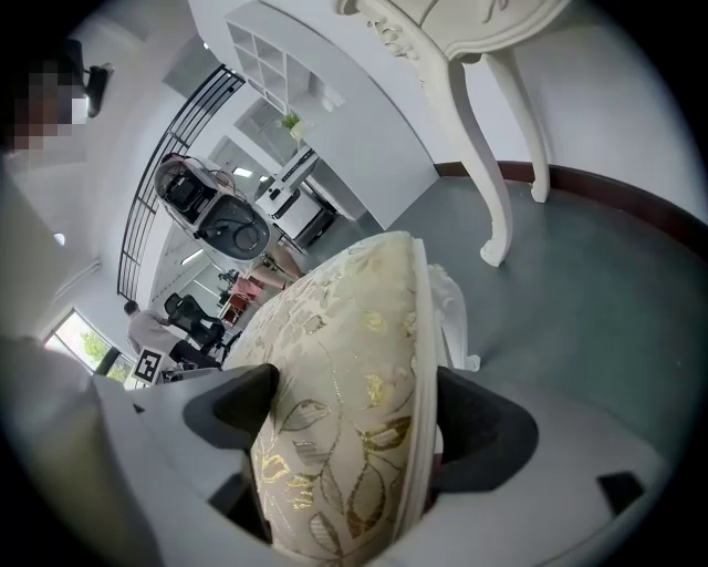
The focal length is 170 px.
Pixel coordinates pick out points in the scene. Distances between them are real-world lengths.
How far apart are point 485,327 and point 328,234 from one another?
1.941 metres

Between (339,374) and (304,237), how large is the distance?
2.504 m

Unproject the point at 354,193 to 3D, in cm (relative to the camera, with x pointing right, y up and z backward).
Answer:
(2.1, 55.4, -91.8)

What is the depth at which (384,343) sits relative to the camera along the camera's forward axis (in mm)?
101

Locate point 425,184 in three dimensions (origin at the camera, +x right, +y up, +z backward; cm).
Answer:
(50.7, 70.0, -98.8)

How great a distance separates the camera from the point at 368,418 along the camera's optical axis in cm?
7.8

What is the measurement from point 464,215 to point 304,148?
89.9 cm

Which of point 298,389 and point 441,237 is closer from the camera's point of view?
point 298,389

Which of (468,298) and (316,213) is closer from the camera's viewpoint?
(468,298)

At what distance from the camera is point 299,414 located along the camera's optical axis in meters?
0.094

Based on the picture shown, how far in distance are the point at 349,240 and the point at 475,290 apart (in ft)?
3.615

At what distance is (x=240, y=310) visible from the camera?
3206mm

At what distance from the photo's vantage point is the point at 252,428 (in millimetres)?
77

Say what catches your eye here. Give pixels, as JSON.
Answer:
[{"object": "stool", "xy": [343, 331]}]

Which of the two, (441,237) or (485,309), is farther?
(441,237)

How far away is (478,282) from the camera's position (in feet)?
1.528

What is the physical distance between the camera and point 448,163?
829mm

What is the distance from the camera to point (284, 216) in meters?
2.291
